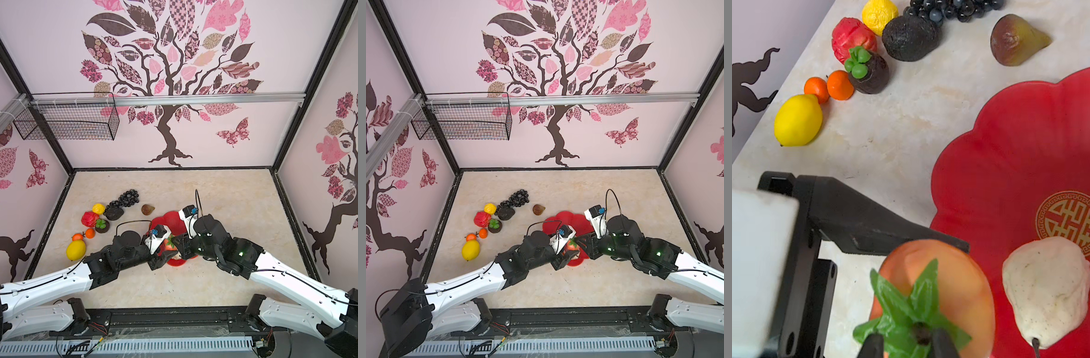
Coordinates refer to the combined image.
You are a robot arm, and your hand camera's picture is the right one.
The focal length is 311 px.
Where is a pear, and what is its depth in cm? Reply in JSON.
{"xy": [1047, 291], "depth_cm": 22.6}
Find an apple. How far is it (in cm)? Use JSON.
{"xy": [962, 299], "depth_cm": 11.6}
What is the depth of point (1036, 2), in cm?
40.3
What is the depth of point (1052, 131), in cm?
31.7
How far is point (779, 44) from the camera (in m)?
0.662
